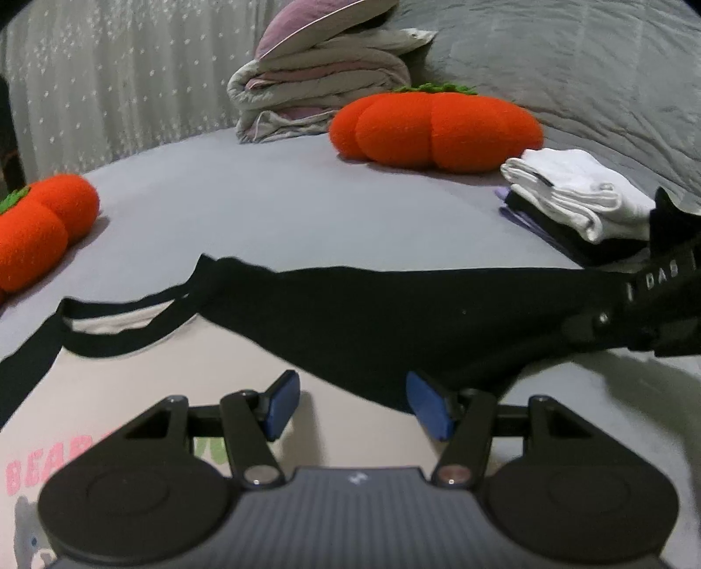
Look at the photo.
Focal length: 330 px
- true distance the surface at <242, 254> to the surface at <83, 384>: 18.4 cm.
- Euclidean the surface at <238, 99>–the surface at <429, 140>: 58.2 cm.
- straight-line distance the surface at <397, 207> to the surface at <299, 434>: 28.9 cm.
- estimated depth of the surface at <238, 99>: 69.3 cm.
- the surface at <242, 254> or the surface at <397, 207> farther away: The surface at <397, 207>.
